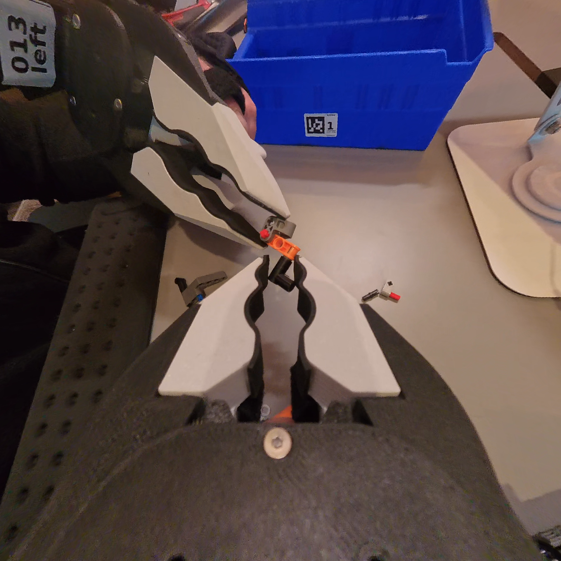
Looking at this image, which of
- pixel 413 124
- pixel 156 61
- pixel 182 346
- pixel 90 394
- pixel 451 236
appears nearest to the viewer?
pixel 182 346

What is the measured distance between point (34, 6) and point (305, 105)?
0.737 feet

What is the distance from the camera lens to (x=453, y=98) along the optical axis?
0.759ft

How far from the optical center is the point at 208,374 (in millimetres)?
67

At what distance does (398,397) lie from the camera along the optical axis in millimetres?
63

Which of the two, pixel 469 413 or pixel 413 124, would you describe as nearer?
pixel 469 413

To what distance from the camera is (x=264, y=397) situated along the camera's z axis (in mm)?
204

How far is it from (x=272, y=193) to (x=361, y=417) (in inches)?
4.28

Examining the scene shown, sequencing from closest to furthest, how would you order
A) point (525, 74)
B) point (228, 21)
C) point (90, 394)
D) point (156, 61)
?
point (156, 61) < point (90, 394) < point (525, 74) < point (228, 21)

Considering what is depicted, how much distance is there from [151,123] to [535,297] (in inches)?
13.11

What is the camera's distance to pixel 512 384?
0.601 feet

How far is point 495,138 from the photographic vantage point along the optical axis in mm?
280

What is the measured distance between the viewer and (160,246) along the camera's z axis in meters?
0.28

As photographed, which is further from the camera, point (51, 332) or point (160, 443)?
point (51, 332)

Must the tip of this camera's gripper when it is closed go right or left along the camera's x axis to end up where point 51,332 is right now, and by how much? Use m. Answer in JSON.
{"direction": "left", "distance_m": 0.241}

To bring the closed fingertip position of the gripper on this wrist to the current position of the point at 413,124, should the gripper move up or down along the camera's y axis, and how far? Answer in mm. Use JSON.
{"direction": "up", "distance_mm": 160}

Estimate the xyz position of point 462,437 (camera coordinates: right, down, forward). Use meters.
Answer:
(0.042, 0.036, 0.054)

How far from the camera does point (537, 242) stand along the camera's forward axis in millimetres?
222

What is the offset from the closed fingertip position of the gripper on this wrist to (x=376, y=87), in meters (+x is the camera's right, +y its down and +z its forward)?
(0.096, -0.179, 0.084)

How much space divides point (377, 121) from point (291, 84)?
0.343ft

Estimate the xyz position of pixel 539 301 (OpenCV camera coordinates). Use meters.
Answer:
(0.225, 0.018, 0.204)

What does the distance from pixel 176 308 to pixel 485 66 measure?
53.7 centimetres

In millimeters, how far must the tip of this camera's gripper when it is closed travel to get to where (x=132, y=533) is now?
130

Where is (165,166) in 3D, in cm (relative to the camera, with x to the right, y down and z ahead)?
(-7.0, -6.9, 14.2)

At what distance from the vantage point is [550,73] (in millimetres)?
315

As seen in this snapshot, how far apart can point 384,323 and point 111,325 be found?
251 millimetres
